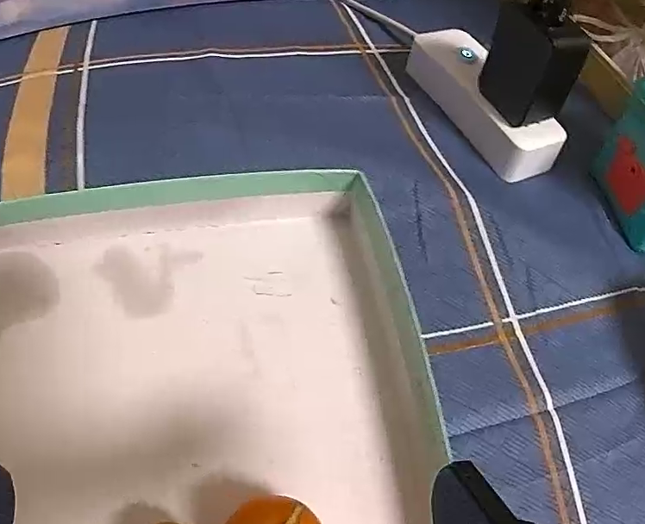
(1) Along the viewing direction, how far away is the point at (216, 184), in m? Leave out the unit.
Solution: 0.233
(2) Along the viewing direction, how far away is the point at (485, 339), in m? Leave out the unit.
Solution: 0.237
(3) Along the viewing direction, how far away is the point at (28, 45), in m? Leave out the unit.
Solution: 0.329
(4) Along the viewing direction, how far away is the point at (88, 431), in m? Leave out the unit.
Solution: 0.184
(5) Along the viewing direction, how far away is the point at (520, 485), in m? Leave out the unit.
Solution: 0.200
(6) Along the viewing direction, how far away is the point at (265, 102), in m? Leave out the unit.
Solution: 0.306
